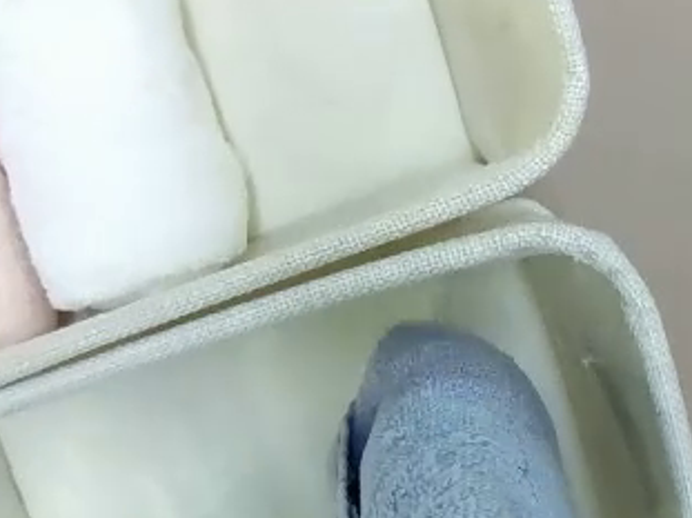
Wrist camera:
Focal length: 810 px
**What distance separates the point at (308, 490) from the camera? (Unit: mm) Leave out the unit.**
340

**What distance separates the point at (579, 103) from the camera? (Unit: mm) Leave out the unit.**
190

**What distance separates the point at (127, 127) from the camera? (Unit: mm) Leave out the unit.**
267

